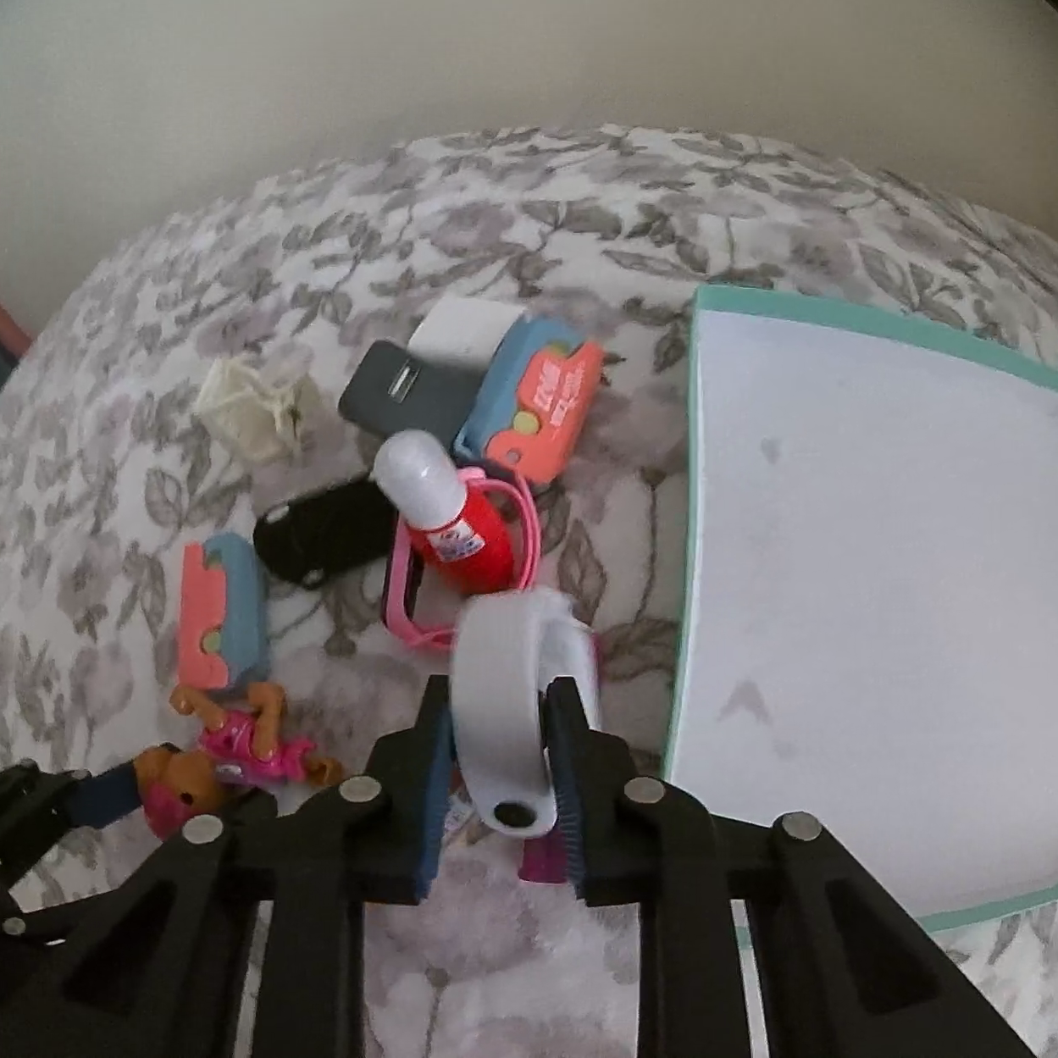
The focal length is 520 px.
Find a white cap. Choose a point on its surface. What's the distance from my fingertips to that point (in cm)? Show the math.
Where the fingertips would meet: pixel (499, 697), depth ≈ 12.9 cm
White cap: pixel (412, 467), depth ≈ 12.7 cm
Forward = object depth - fingertip depth = 12.7 - 12.9 = -0.2 cm
Right of the fingertips ≈ -2.2 cm
Down from the fingertips ≈ -5.8 cm
Straight-line distance = √(forward² + right² + down²) = √((-0.2)² + (-2.2)² + (-5.8)²) = 6.2 cm
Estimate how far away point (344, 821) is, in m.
0.067
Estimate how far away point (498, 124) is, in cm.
38.7
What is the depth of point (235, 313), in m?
0.319
